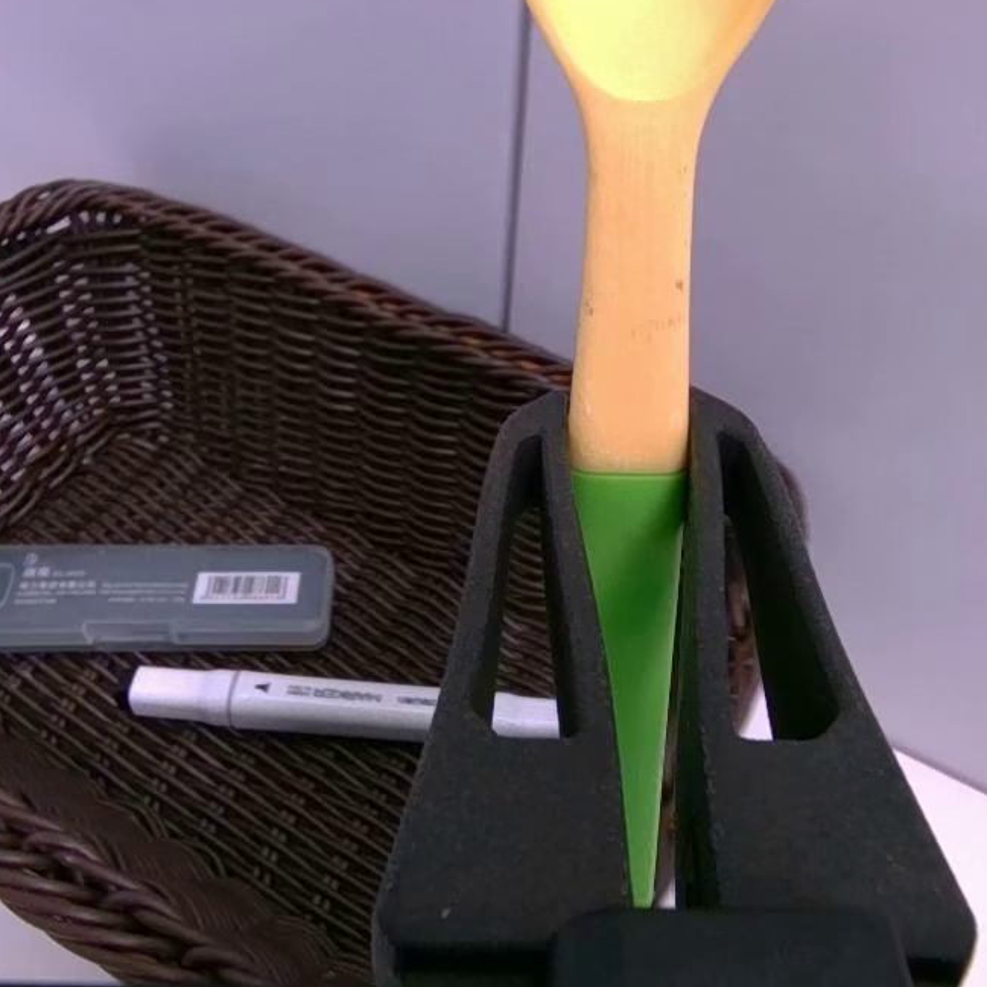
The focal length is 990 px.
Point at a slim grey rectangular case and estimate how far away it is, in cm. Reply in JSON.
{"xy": [134, 596], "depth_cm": 32.5}
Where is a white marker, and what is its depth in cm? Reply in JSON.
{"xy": [309, 704], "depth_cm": 31.1}
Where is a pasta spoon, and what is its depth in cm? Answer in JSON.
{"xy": [633, 300], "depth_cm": 9.9}
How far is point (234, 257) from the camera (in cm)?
33.6
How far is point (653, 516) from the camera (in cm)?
10.6
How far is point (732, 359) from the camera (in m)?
0.280
